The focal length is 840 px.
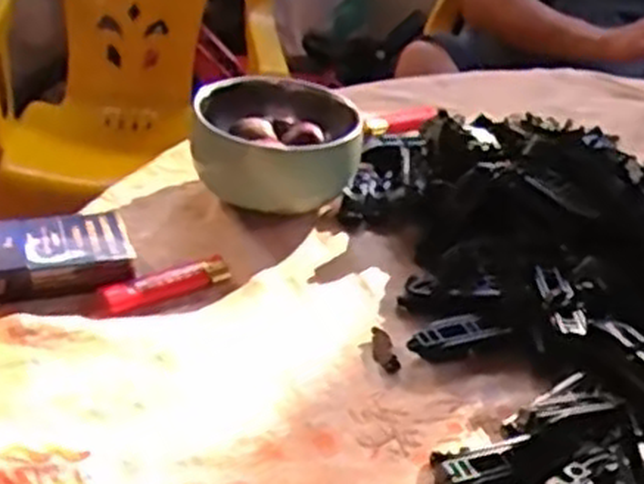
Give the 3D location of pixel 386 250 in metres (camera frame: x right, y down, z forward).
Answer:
(0.045, 0.006, 0.586)

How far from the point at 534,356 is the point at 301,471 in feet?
0.55

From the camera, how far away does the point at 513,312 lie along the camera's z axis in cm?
51.4

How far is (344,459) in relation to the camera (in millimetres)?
425

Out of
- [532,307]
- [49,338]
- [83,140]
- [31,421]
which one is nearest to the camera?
[31,421]

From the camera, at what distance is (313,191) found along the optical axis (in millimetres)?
589

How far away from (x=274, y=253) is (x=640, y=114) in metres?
0.45

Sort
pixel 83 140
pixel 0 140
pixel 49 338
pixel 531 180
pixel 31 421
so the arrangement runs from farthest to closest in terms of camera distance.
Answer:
pixel 83 140 > pixel 0 140 > pixel 531 180 > pixel 49 338 > pixel 31 421

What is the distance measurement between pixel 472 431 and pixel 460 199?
183 millimetres

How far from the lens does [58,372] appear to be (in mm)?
447

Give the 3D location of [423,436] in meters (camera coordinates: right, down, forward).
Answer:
(0.054, 0.103, 0.448)

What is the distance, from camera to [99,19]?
65.25 inches

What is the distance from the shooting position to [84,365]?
1.484 ft

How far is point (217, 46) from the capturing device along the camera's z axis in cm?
204.1

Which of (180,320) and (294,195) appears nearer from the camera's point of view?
(180,320)

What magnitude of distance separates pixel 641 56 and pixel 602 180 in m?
0.78

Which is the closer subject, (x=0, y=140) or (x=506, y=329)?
(x=506, y=329)

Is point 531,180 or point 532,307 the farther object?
point 531,180

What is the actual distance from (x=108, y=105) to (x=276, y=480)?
1.44 m

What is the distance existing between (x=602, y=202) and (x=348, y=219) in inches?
6.77

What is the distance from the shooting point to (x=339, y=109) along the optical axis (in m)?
0.62

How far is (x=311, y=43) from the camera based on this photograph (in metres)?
2.09

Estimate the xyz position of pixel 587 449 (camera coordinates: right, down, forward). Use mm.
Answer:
(135, 105, 432)
